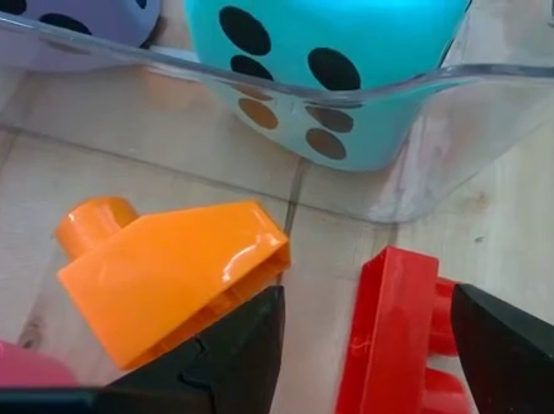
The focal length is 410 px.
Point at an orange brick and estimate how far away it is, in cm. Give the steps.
Pixel: (168, 279)
Edge pixels: (79, 308), (240, 202)
Apparent size = sqrt((240 - 79)^2 + (308 - 202)^2) = 193 px
Actual size: about 5.8 cm
Distance = focal length * actual size / apparent size = 410 * 5.8 / 193 = 12.3 cm
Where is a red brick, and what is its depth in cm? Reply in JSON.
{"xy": [393, 351], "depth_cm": 12.3}
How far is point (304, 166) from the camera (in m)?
0.175
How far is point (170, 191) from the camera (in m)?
0.167
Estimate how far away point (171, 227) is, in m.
0.131
